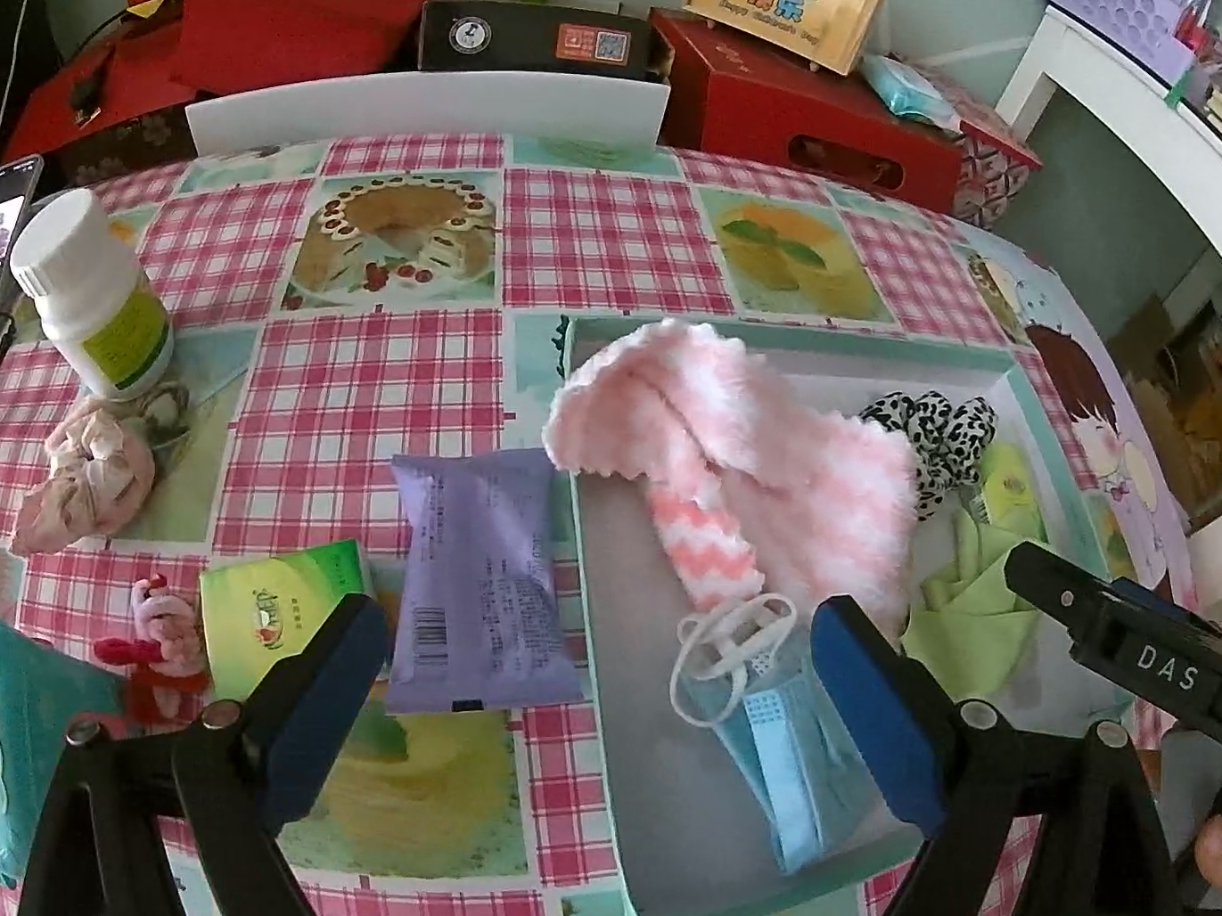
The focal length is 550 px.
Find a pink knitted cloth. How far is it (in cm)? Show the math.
Location: (773, 494)
Edge pixels: (685, 586), (795, 397)
Apparent span = √((795 - 685)² + (586 - 397)²) = 219 px
Physical span ≈ 7.6 cm
Depth = focal length × physical span / apparent span = 550 × 7.6 / 219 = 19.1 cm
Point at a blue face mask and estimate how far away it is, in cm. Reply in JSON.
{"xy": [783, 731], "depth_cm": 14.8}
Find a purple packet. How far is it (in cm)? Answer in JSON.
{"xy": [480, 635], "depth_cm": 16.4}
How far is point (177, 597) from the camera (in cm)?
14.5
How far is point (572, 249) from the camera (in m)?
0.287
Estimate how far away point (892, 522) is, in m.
0.172
